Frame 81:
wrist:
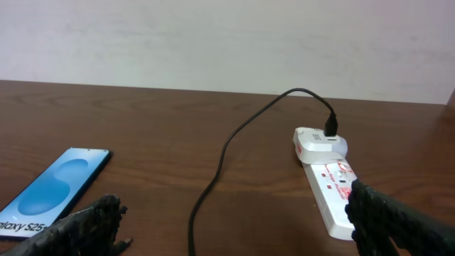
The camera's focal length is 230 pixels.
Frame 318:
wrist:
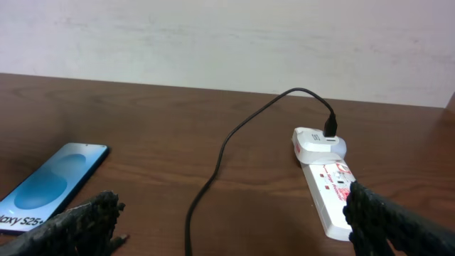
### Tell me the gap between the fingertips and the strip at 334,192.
Estimated at 23.9 centimeters.

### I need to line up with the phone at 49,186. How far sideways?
Roughly 22.4 centimeters left.

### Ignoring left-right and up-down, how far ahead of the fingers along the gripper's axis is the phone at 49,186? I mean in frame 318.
About 15.9 centimeters.

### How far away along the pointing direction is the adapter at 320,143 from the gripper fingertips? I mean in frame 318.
The adapter at 320,143: 22.3 centimeters.

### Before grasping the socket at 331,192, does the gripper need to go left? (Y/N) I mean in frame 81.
N

